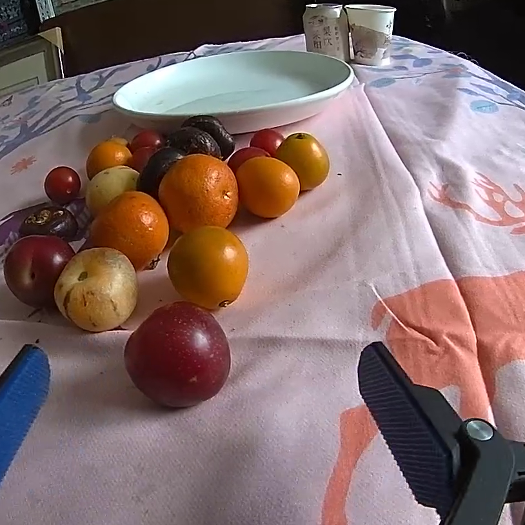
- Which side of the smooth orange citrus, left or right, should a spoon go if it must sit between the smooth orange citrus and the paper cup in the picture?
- right
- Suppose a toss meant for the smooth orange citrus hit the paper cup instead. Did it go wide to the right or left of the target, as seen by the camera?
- right
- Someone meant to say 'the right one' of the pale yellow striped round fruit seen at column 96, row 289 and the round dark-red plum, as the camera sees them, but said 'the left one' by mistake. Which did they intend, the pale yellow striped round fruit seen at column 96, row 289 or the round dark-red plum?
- the round dark-red plum
